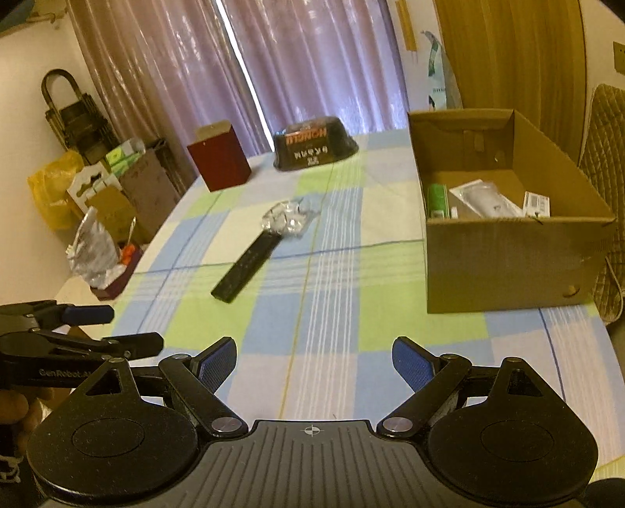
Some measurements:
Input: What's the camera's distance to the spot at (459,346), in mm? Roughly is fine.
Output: The depth is 271 mm.
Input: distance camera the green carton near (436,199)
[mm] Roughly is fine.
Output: The camera is 358 mm from the green carton near (436,199).
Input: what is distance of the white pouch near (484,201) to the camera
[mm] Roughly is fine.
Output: 352 mm.
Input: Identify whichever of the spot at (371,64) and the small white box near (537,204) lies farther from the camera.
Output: The spot at (371,64) is farther.
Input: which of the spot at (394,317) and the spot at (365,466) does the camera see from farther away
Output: The spot at (394,317), I'd say.
